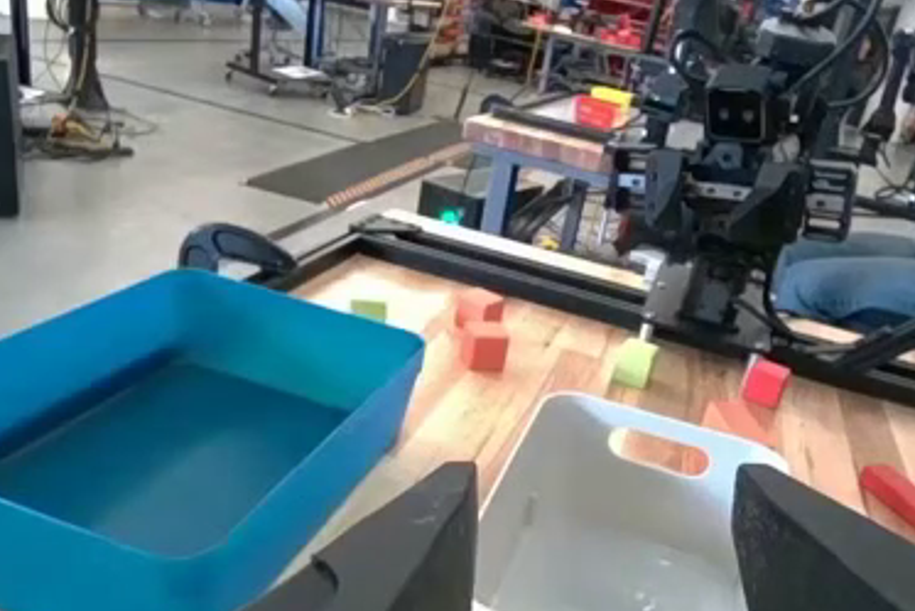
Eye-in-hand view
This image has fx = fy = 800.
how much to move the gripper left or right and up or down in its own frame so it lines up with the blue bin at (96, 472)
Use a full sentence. To center the blue bin at (96, 472) on the tool axis, the gripper moves 25.3 centimetres left and 14.3 centimetres down.
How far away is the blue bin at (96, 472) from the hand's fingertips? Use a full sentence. From the end effector fingertips to the blue bin at (96, 472) it is 40.4 centimetres.
